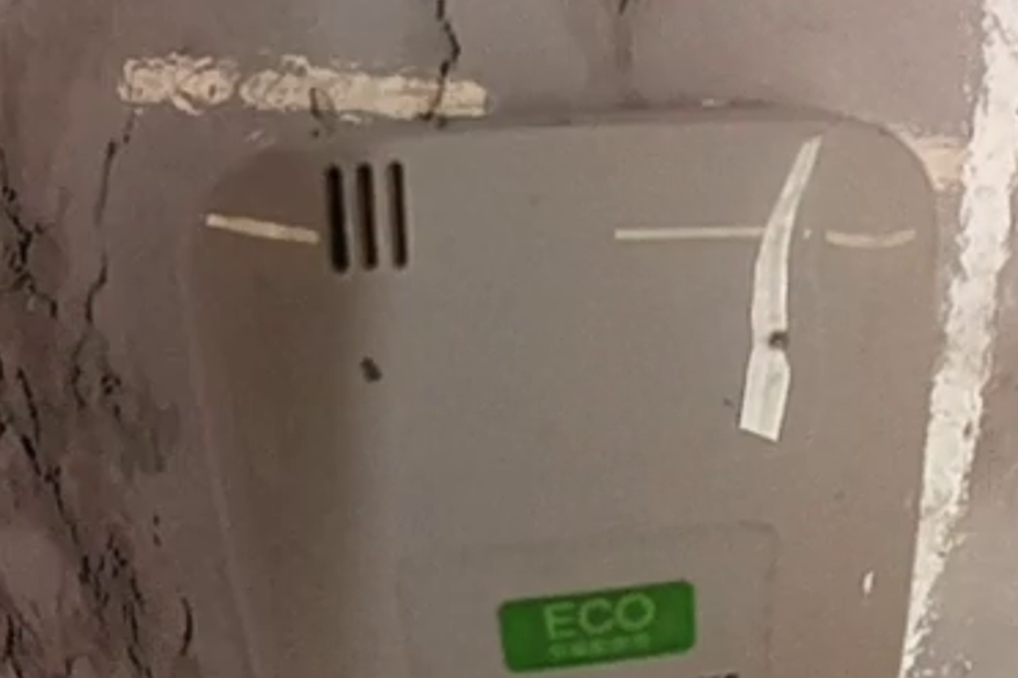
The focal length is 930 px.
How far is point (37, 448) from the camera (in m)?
0.087
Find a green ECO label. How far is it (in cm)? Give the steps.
Location: (596, 624)
Edges: (500, 638), (694, 616)
Span in pixels = sqrt((694 - 500)^2 + (638 - 616)^2) = 195 px
True span ≈ 1.4 cm
Depth = focal length * true span / span in pixels = 930 * 1.4 / 195 = 6.7 cm
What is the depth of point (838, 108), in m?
0.079
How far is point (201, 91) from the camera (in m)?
0.080
